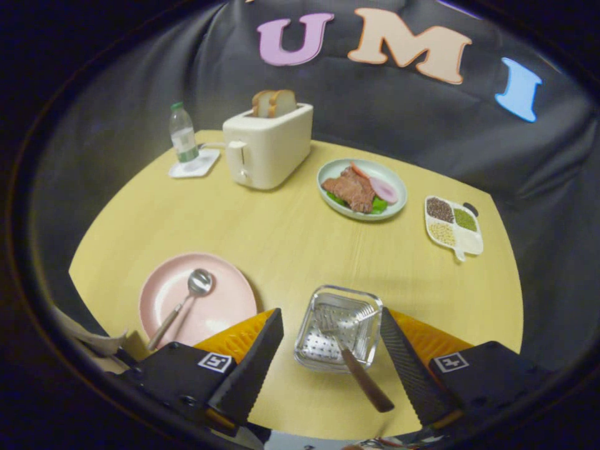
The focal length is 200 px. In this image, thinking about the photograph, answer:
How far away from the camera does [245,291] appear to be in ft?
0.898

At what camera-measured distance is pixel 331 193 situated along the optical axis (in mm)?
404

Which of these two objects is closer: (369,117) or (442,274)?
(442,274)

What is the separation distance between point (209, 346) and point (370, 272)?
0.278 meters

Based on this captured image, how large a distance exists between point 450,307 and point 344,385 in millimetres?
227

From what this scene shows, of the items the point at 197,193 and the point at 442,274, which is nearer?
the point at 442,274

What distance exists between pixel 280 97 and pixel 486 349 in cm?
49.1

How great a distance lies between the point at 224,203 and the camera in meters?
0.421

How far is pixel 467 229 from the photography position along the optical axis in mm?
337

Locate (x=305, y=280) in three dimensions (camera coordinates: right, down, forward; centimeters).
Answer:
(0.7, 9.8, 30.4)

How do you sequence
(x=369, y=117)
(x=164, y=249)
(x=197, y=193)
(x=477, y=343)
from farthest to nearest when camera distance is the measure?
(x=369, y=117) → (x=197, y=193) → (x=164, y=249) → (x=477, y=343)

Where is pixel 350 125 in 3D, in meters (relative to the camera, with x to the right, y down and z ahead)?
(0.148, -0.372, 0.574)

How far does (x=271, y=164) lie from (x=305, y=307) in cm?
30.0

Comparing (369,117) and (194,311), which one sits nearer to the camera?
(194,311)

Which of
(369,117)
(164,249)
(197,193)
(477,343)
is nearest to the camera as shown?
(477,343)

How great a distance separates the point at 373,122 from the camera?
534mm

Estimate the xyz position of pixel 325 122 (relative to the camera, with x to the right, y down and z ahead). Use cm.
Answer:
(7.0, -39.3, 60.3)

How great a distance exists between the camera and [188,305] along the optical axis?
26.9 cm

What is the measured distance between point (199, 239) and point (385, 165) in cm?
51.3

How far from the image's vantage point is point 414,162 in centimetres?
56.7

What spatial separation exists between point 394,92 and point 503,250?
585 millimetres

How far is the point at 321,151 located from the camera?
563mm

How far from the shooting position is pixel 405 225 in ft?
1.218
